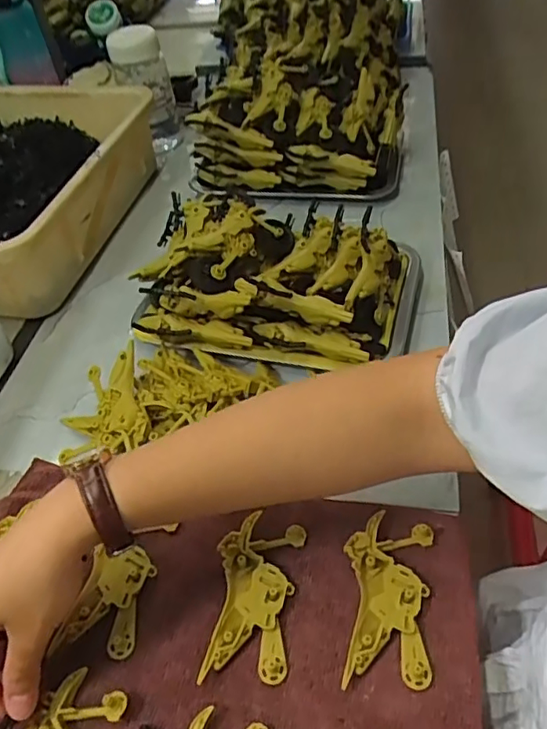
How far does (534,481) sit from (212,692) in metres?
0.22

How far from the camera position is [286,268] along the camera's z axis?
52.3cm

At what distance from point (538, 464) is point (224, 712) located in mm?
220

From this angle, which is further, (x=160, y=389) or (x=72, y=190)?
(x=72, y=190)

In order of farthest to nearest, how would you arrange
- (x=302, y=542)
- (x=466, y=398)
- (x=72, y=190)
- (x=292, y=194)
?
1. (x=292, y=194)
2. (x=72, y=190)
3. (x=302, y=542)
4. (x=466, y=398)

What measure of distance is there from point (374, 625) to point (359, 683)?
0.03 meters

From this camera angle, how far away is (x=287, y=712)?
0.32m

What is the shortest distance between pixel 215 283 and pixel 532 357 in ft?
1.00

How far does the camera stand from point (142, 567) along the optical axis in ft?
1.25

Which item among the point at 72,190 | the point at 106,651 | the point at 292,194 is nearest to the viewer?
the point at 106,651

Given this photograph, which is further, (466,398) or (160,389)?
(160,389)

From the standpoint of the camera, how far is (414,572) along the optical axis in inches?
14.21

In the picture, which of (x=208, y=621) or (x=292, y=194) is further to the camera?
(x=292, y=194)

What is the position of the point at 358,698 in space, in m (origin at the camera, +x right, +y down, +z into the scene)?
(0.047, 0.186, 0.323)

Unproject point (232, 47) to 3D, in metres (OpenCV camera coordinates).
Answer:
(-0.061, -0.473, 0.865)

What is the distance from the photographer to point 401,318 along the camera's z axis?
20.09 inches

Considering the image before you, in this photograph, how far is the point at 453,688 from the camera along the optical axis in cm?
32.2

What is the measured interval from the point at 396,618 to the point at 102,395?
27.4 cm

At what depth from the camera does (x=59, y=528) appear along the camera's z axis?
29.0 cm

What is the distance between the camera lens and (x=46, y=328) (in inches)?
23.00

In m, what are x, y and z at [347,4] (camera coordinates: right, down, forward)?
(0.099, -0.480, 0.772)

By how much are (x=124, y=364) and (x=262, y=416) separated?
0.20 m

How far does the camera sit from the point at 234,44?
86.2cm
